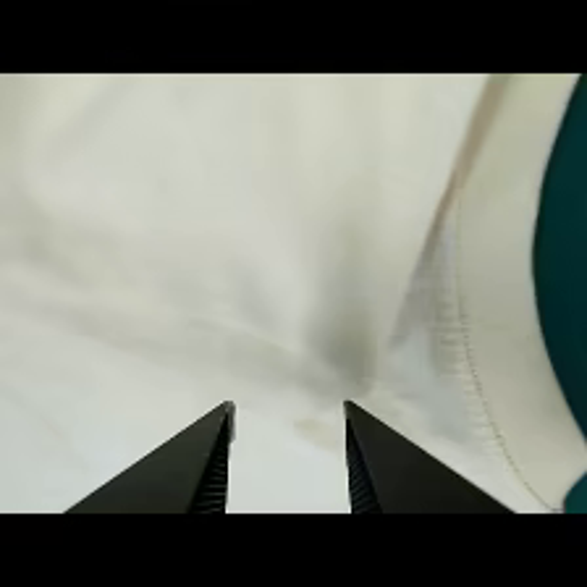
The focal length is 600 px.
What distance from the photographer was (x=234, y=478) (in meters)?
0.230

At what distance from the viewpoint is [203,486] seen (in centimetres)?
13.1

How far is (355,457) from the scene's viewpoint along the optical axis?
0.478 ft

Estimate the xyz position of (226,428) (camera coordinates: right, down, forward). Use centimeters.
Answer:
(-0.7, 2.6, 15.5)

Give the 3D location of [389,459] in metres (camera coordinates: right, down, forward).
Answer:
(0.028, 0.028, 0.126)

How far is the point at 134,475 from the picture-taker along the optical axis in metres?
0.120

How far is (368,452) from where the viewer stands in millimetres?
132

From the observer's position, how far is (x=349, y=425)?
15.0 centimetres

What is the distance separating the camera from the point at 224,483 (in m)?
0.155

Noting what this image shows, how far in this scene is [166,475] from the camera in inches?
4.72

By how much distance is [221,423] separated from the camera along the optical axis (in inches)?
5.95
